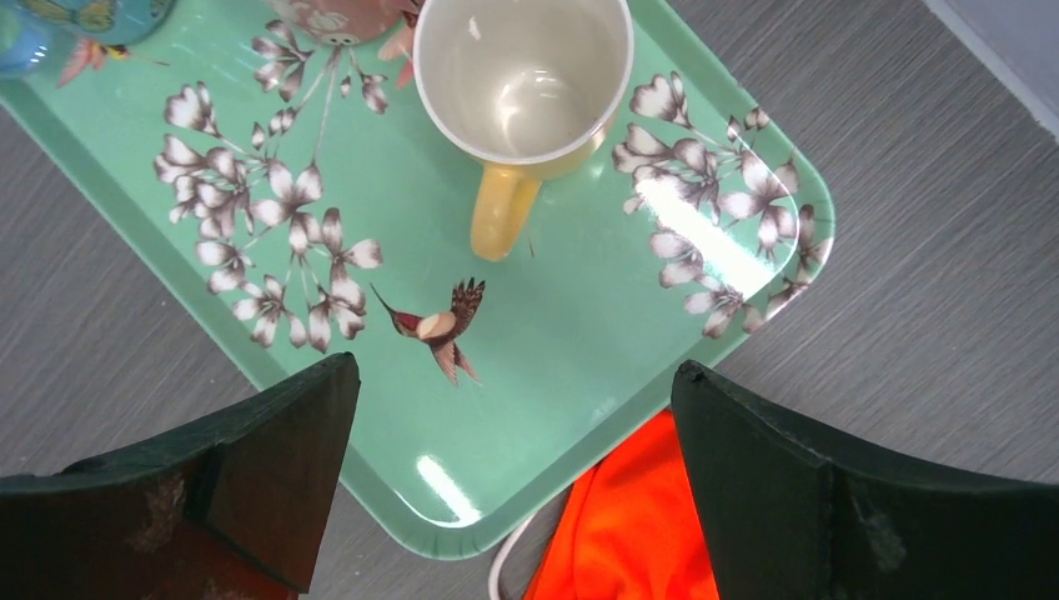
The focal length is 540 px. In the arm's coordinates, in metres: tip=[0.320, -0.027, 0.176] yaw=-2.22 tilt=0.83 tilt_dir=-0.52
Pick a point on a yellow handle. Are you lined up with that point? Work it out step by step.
Yellow handle: pixel (508, 190)
Going straight down, the gripper lands at: (556, 322)
Offset right in the picture ≈ -0.011 m
Offset up in the picture ≈ 0.059 m
Picture right, in the arm's axes = (cos(yaw), sin(yaw)) = (cos(-2.22), sin(-2.22)) = (-0.605, -0.797)
Picture up, in the arm's axes = (-sin(yaw), cos(yaw)) = (0.797, -0.605)
Move = offset right × picture right + offset up × picture up = -0.011 × (-0.605, -0.797) + 0.059 × (0.797, -0.605) = (0.054, -0.027) m
New position = tip + move = (0.320, -0.027) + (0.054, -0.027) = (0.374, -0.054) m
Length of the move = √(0.054² + (-0.027)²) = 0.060 m
Lined up (within 0.02 m)? 0.060 ≥ 0.02, so no
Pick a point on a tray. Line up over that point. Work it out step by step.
Tray: pixel (674, 244)
Going straight down, the gripper lands at: (556, 322)
Offset right in the picture ≈ 0.065 m
Offset up in the picture ≈ 0.043 m
Picture right, in the arm's axes = (cos(yaw), sin(yaw)) = (cos(-2.22), sin(-2.22)) = (-0.605, -0.797)
Picture up, in the arm's axes = (-sin(yaw), cos(yaw)) = (0.797, -0.605)
Move = offset right × picture right + offset up × picture up = 0.065 × (-0.605, -0.797) + 0.043 × (0.797, -0.605) = (-0.005, -0.078) m
New position = tip + move = (0.320, -0.027) + (-0.005, -0.078) = (0.315, -0.105) m
Length of the move = √((-0.005)² + (-0.078)²) = 0.078 m
Lined up already (within 0.02 m)? 0.078 ≥ 0.02, so no
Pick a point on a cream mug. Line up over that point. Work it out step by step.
Cream mug: pixel (520, 61)
Going straight down, the gripper lands at: (556, 322)
Offset right in the picture ≈ -0.015 m
Offset up in the picture ≈ 0.134 m
Picture right, in the arm's axes = (cos(yaw), sin(yaw)) = (cos(-2.22), sin(-2.22)) = (-0.605, -0.797)
Picture up, in the arm's axes = (-sin(yaw), cos(yaw)) = (0.797, -0.605)
Move = offset right × picture right + offset up × picture up = -0.015 × (-0.605, -0.797) + 0.134 × (0.797, -0.605) = (0.116, -0.069) m
New position = tip + move = (0.320, -0.027) + (0.116, -0.069) = (0.436, -0.096) m
Length of the move = √(0.116² + (-0.069)²) = 0.135 m
Lined up already (within 0.02 m)? 0.135 ≥ 0.02, so no
